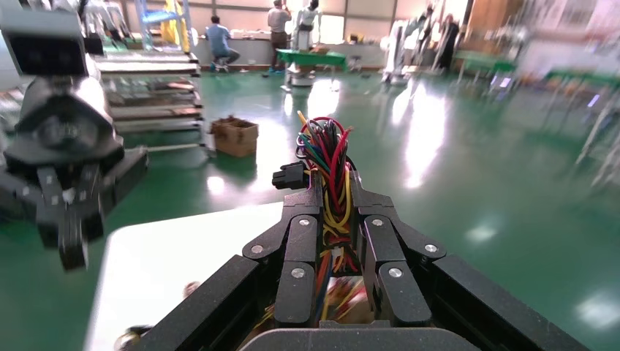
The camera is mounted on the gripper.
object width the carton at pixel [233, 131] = 0.4 metres
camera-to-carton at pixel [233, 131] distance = 2.8 metres
